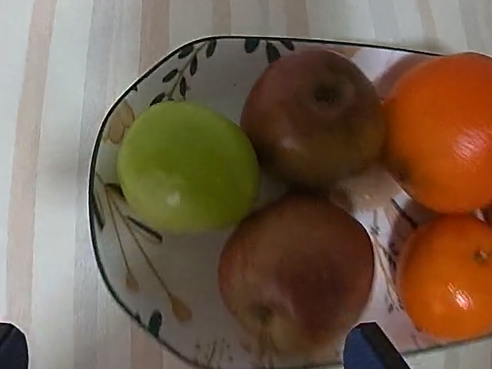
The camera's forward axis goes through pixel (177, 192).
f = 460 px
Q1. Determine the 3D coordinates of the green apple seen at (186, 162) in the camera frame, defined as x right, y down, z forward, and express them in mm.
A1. [2, -14, 173]

